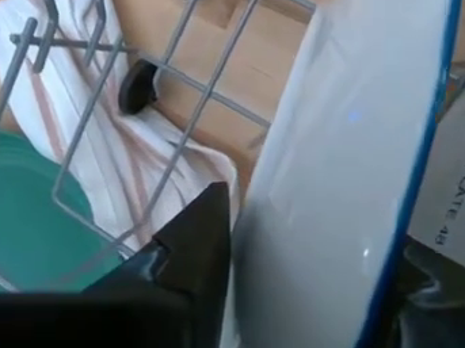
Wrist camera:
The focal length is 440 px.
If the teal plate near (29, 238) had to be moved to sit on the centre marker, should it go right or left?
right
Suppose the image is mirrored across its vertical midline. Is the teal plate near (29, 238) then left or right of centre?
right
Where, left or right, would the white plate near (320, 229) be in a left-right mirrored copy of the picture?
left
Is the white plate near (320, 229)'s pixel x-coordinate less than half the image width?
no
